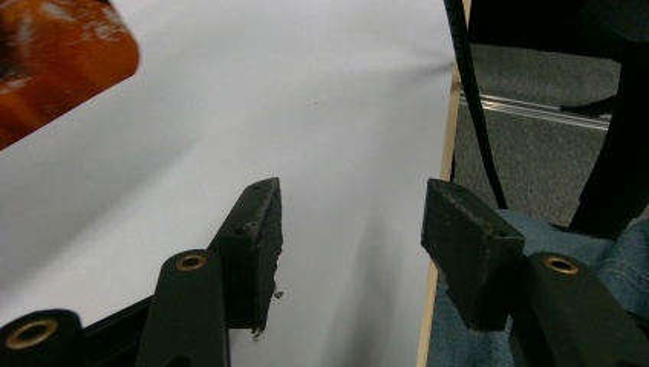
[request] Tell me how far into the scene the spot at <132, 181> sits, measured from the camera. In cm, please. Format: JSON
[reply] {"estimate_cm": 19.3}
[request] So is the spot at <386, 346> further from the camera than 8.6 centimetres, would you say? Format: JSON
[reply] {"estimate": true}
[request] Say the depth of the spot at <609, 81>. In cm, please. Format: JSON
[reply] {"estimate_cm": 134.1}
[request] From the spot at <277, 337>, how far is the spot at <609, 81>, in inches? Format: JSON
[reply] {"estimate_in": 69.0}
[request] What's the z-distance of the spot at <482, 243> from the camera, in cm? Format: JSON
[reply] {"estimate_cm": 7.3}
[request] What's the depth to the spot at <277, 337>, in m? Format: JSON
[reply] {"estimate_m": 0.137}
